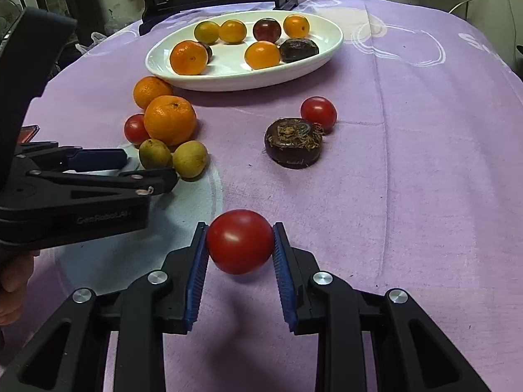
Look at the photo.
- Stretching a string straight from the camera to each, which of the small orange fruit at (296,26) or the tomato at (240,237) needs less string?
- the tomato
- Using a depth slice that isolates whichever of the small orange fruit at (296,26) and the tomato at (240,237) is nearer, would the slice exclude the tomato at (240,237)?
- no
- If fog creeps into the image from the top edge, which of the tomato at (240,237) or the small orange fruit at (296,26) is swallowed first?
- the small orange fruit
